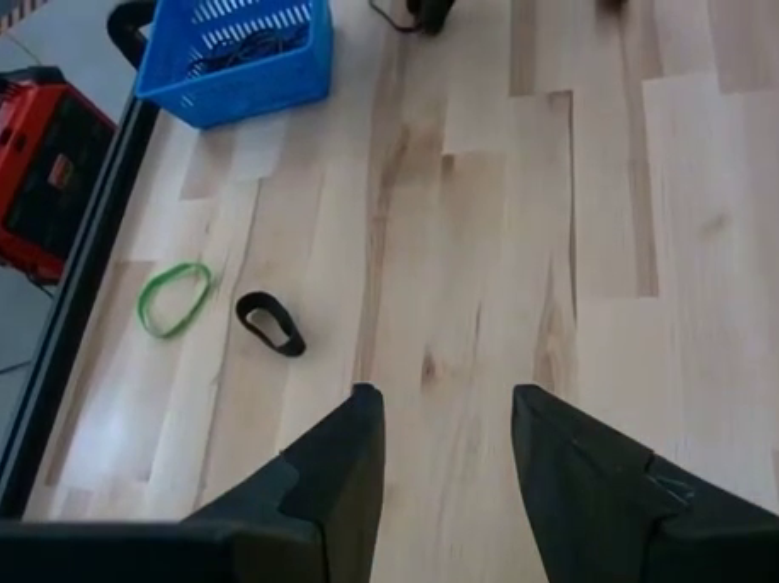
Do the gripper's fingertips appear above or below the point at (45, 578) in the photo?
above
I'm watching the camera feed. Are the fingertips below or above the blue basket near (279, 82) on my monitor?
below
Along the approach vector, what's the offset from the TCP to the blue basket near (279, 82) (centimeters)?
about 35.1 cm
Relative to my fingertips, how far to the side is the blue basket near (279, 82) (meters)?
0.102 m left
